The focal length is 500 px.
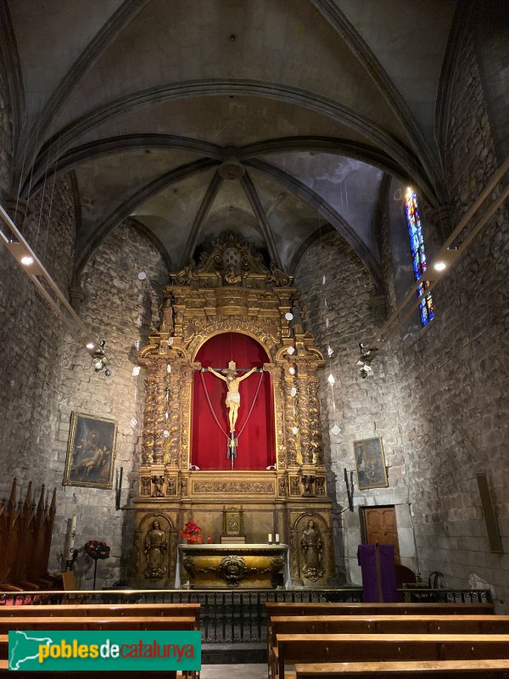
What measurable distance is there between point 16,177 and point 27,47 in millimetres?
2512

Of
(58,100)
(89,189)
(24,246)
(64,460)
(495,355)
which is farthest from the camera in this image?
(89,189)

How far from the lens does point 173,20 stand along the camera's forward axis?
34.9ft

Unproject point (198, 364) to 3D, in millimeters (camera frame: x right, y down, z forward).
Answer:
(-1701, 755, 15117)

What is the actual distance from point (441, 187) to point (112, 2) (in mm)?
7389

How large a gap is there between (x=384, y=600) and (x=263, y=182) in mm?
12211

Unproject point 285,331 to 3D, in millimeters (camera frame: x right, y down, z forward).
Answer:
(953, -248, 15422)

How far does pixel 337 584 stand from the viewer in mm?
12391

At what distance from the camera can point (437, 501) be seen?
35.0ft

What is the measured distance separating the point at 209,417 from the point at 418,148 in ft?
30.0

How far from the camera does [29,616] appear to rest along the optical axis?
19.1 ft

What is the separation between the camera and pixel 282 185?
15328 mm

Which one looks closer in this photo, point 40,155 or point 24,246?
point 24,246

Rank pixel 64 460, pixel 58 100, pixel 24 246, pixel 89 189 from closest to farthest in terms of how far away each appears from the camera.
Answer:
pixel 24 246 → pixel 58 100 → pixel 64 460 → pixel 89 189

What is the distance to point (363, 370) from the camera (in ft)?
40.2

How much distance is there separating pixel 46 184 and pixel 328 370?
9163 millimetres

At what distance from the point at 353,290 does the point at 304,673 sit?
1288cm

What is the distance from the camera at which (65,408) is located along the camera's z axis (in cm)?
1259

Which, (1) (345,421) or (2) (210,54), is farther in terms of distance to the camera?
(1) (345,421)

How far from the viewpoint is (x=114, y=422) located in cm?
1364

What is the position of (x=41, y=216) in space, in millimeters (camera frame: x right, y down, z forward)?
(-4921, -2827, 11562)

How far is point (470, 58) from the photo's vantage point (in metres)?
9.33

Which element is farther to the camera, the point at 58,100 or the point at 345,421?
the point at 345,421
